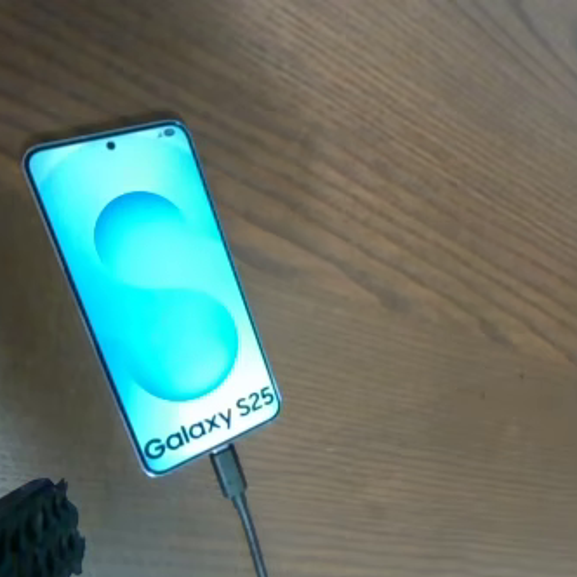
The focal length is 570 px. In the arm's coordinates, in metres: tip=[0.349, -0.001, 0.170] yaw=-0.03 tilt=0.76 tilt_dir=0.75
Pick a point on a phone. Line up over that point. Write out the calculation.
Phone: pixel (115, 181)
Where the gripper would land: (118, 407)
Gap right in the picture ≈ -0.005 m
Gap up in the picture ≈ 0.095 m
Picture right, in the arm's axes = (cos(yaw), sin(yaw)) = (cos(-0.03), sin(-0.03)) = (1.000, -0.030)
Picture up, in the arm's axes = (-sin(yaw), cos(yaw)) = (0.030, 1.000)
Move = gap right × picture right + gap up × picture up = -0.005 × (1.000, -0.030) + 0.095 × (0.030, 1.000) = (-0.002, 0.095) m
New position = tip + move = (0.349, -0.001) + (-0.002, 0.095) = (0.347, 0.094) m
Length of the move = √((-0.002)² + 0.095²) = 0.095 m
Lined up before moving (within 0.02 m)? 0.095 ≥ 0.02, so no
